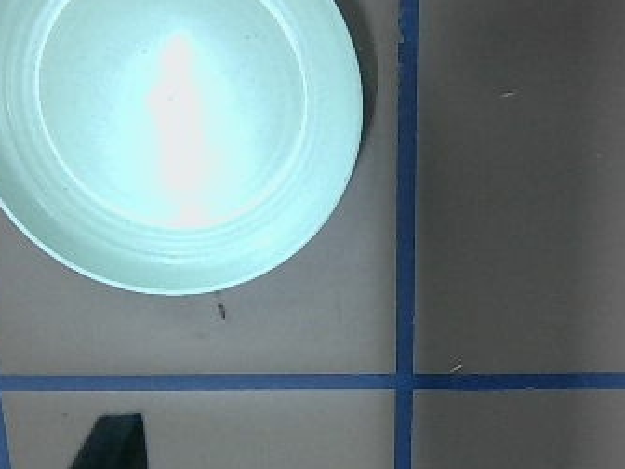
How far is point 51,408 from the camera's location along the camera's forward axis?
1.683 feet

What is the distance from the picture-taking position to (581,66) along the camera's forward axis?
428mm

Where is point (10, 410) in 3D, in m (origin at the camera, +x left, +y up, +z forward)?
(0.176, -0.102, 0.515)

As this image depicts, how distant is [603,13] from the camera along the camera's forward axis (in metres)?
0.420

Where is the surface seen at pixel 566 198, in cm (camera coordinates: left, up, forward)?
(-13.3, 1.9, 45.2)

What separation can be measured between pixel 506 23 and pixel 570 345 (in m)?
0.181

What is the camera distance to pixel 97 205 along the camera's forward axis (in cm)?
45.8

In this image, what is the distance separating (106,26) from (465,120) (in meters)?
0.185

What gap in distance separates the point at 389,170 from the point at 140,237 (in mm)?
135

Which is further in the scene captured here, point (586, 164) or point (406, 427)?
point (406, 427)

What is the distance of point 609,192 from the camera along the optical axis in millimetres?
449

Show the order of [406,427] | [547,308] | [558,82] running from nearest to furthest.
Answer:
[558,82] → [547,308] → [406,427]

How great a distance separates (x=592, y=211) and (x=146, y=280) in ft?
0.774

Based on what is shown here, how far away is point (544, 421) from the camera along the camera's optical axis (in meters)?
0.497

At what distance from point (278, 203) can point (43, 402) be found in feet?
0.621

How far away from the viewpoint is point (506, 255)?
465mm

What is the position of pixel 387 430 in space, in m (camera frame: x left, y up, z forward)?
(-0.044, -0.114, 0.505)

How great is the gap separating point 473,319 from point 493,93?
0.125m

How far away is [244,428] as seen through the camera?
20.08 inches

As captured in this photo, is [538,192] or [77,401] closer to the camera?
[538,192]

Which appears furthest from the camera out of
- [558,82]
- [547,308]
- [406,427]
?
[406,427]

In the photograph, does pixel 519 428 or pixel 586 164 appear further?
pixel 519 428

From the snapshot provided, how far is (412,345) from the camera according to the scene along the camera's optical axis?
19.13 inches
